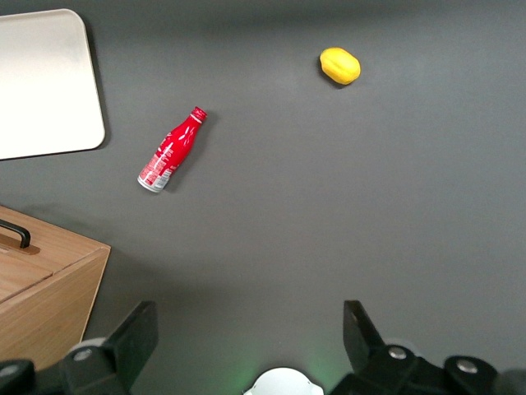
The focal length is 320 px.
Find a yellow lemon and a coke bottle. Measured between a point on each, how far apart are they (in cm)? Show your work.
Yellow lemon: pixel (340, 65), depth ≈ 58.3 cm
Coke bottle: pixel (172, 152), depth ≈ 61.3 cm
Offset in the image plane ≈ 35.6 cm
Depth offset = 61.3 − 58.3 = 3.0 cm
Straight-line distance = √(offset in the image plane² + depth offset²) = √(35.6² + 3.0²) = 35.7 cm
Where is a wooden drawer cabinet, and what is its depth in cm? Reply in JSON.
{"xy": [41, 288], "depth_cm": 47.3}
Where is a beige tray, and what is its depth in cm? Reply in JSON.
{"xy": [41, 82], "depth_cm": 63.3}
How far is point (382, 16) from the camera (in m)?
0.62
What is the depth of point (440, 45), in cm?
62.5
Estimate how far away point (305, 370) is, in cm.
72.9
